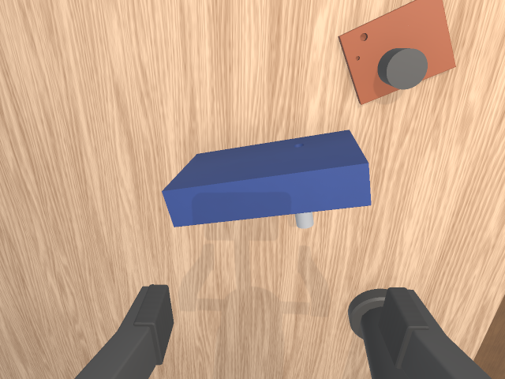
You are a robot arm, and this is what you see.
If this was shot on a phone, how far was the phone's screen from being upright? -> 64°
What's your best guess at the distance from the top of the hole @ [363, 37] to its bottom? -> 0.9 cm
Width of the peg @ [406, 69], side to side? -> 3.5 cm
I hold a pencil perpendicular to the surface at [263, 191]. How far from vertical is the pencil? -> 0°
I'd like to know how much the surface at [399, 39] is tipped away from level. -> 0°
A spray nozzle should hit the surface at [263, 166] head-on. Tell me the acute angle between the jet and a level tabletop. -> 0°
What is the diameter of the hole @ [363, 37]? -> 0.7 cm
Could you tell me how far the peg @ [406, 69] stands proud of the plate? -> 3.8 cm
